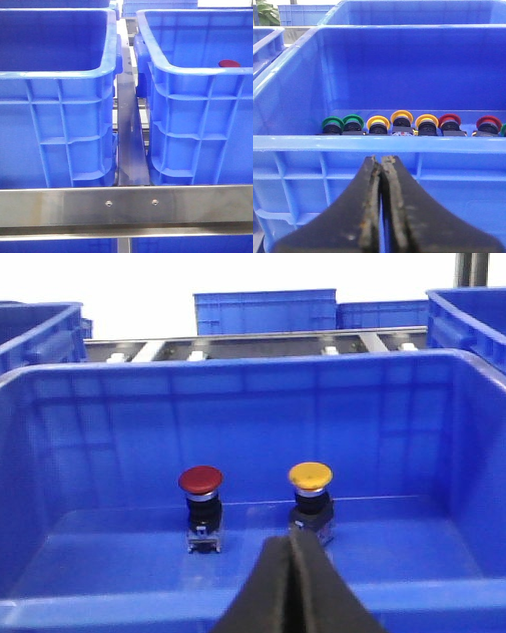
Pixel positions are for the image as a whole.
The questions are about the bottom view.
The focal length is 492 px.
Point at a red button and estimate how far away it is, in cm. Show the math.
Location: (202, 481)
Edge pixels: (178, 480), (222, 480)
Apparent size = 222 - 178 = 44 px
True size ≈ 3.9 cm
Distance = focal length × true size / apparent size = 492 × 3.9 / 44 = 43.6 cm
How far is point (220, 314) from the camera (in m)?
1.496
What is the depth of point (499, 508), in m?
0.387
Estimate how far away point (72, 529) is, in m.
0.500
